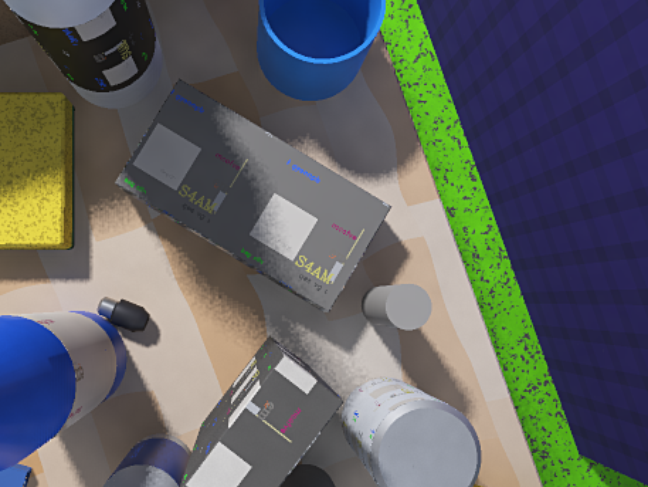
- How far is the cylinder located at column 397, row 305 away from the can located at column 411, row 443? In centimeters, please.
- Around 8.7 cm.
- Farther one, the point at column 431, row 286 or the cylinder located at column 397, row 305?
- The point at column 431, row 286 lies farther out.
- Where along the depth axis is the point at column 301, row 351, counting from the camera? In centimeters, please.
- Close to 49.8 cm.
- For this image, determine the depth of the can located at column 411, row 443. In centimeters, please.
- I'd say 38.0 cm.
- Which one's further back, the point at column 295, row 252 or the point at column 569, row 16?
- My answer is the point at column 569, row 16.
